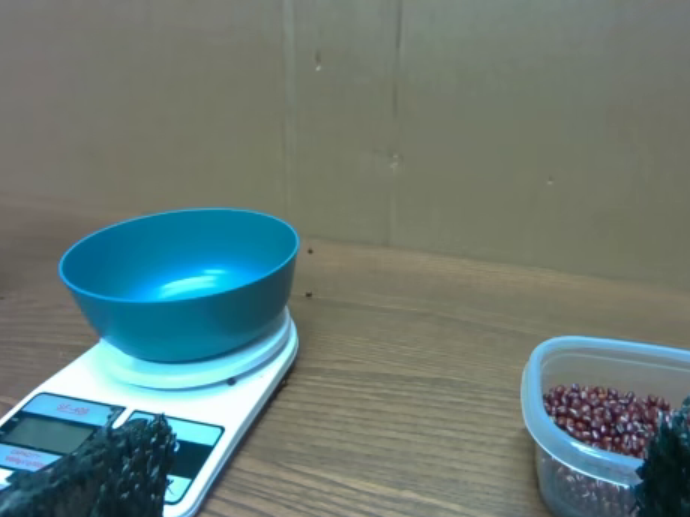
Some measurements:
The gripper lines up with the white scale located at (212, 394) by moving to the left.
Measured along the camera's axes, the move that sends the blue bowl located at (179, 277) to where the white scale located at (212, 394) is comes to 0.071 meters to the right, 0.079 meters down and 0.099 meters back.
